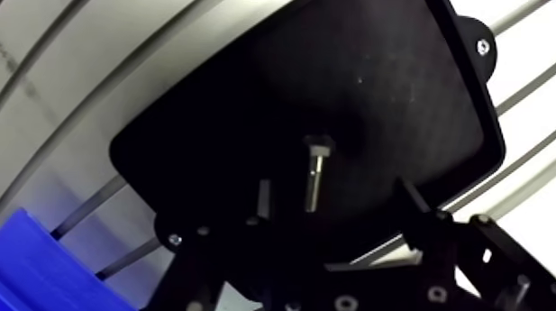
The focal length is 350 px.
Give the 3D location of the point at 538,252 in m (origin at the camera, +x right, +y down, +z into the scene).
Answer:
(0.233, 0.087, 0.235)

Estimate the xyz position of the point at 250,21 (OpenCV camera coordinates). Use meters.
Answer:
(-0.014, -0.069, 0.168)

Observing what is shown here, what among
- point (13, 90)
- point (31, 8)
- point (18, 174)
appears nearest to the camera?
point (31, 8)

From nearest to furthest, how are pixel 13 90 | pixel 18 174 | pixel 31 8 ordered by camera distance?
1. pixel 31 8
2. pixel 13 90
3. pixel 18 174

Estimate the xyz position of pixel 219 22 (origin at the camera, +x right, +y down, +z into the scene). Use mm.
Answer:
(-30, -68, 168)

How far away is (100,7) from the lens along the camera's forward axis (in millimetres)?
160

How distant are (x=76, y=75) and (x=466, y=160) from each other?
24.6cm

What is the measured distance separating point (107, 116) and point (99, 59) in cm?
3.5

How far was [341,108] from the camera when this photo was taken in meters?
0.184

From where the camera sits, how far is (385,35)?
168mm

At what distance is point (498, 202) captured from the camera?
22.3cm

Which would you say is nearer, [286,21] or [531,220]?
[286,21]

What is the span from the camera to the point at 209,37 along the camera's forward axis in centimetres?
17.1

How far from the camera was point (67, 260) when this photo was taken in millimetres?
225

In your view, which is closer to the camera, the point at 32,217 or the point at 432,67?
the point at 432,67

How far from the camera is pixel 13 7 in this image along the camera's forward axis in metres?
0.153

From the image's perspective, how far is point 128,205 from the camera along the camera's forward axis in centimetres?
21.4

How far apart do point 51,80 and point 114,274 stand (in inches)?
6.17

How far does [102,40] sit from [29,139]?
0.301 feet

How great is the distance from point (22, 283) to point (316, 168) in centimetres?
21.1

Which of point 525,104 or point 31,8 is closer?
point 31,8

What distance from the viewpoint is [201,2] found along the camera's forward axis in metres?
0.167

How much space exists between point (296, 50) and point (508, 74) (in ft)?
0.450
